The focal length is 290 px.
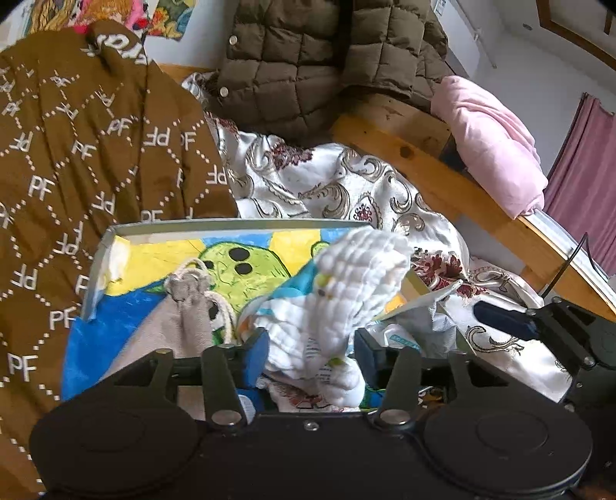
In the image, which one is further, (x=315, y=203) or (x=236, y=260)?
(x=315, y=203)

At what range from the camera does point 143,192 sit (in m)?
0.284

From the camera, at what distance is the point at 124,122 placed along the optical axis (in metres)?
0.264

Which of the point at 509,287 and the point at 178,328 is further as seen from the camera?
the point at 509,287

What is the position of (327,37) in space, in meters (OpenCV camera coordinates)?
(0.030, -0.458, 0.441)

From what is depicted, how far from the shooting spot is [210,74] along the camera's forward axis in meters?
0.623

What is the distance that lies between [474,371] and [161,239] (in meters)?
0.313

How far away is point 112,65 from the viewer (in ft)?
0.876

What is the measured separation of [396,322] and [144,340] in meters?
0.193

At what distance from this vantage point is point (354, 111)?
19.95 inches

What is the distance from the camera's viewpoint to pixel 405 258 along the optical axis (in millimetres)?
173

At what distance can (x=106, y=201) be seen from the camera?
10.18 inches

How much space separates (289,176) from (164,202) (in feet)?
0.751

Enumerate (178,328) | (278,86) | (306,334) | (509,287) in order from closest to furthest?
(306,334), (178,328), (509,287), (278,86)

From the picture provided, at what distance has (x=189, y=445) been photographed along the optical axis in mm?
46

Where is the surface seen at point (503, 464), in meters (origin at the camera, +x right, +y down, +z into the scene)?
(0.037, 0.039, 0.035)

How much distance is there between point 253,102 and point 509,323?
0.554 meters
